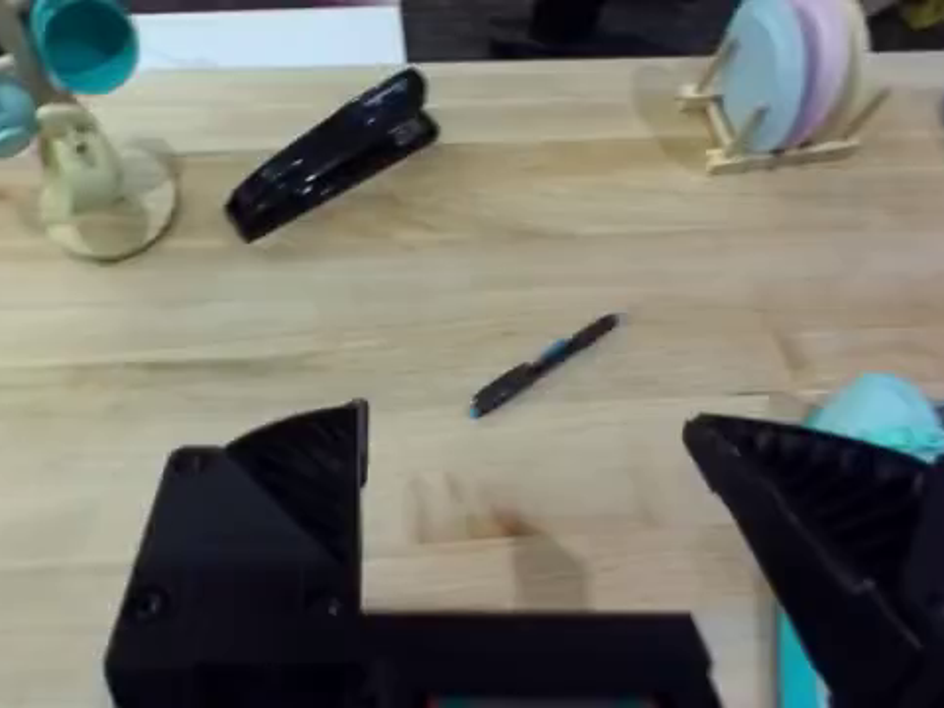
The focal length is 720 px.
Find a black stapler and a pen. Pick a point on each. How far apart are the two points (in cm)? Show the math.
Black stapler: pixel (372, 134), depth ≈ 53.7 cm
Pen: pixel (522, 376), depth ≈ 49.9 cm
Offset across the image ≈ 20.8 cm
Depth offset = 53.7 - 49.9 = 3.8 cm
Total distance = sqrt(offset across the image^2 + depth offset^2) = sqrt(20.8^2 + 3.8^2) = 21.1 cm
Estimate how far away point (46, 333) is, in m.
0.512
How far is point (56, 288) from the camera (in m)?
0.525
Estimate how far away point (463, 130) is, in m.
0.578
